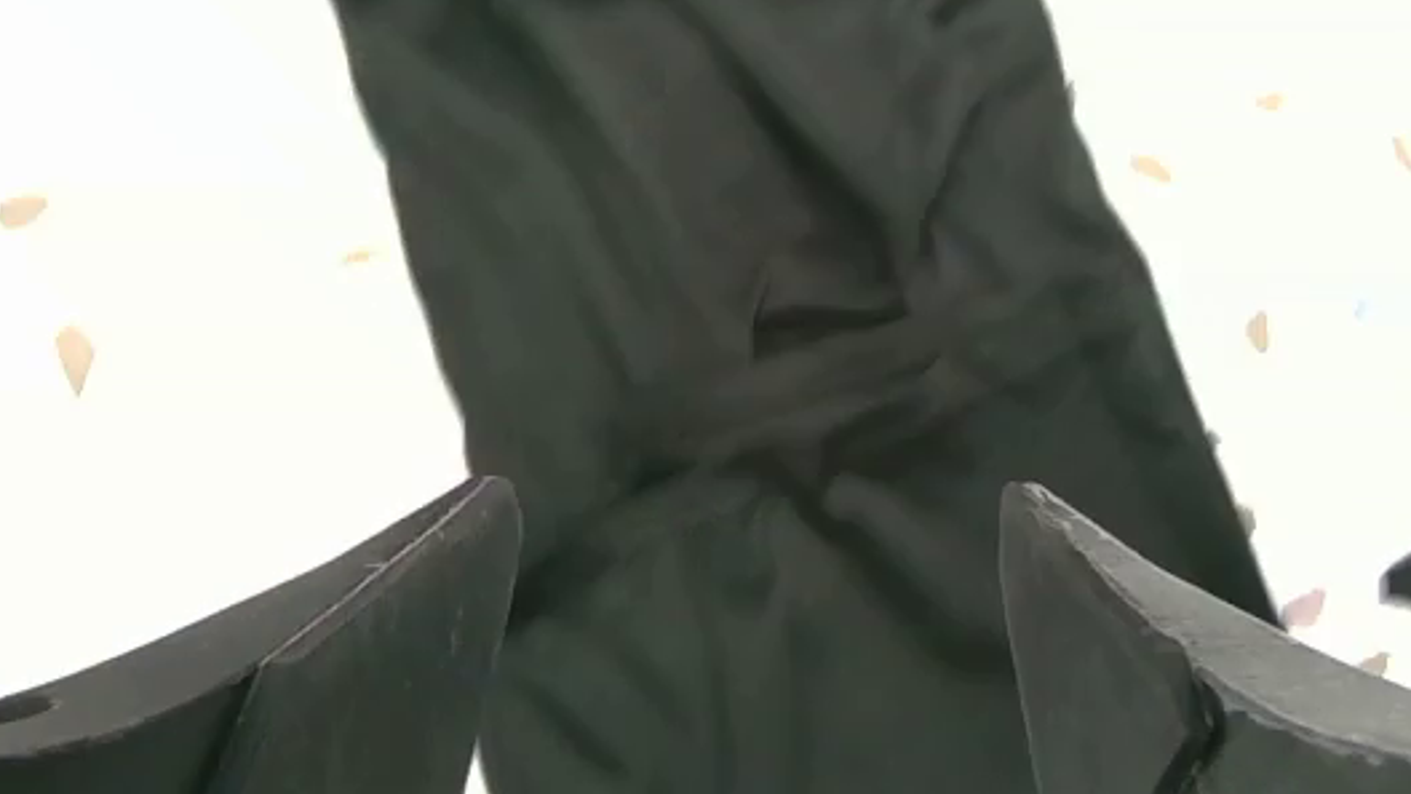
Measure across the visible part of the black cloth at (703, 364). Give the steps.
Physical size ≈ 22.4 cm
Opposite edges: (464, 413), (1148, 275)
Apparent size = √((1148 − 464)² + (413 − 275)²) = 698 px
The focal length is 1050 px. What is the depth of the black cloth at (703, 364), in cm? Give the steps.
Depth = focal length × physical size / apparent size = 1050 × 22.4 / 698 = 33.7 cm
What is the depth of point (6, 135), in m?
0.293
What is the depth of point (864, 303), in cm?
32.4
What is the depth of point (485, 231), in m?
0.305
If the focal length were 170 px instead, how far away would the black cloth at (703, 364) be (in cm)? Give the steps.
Depth = focal length × physical size / apparent size = 170 × 22.4 / 698 = 5.5 cm
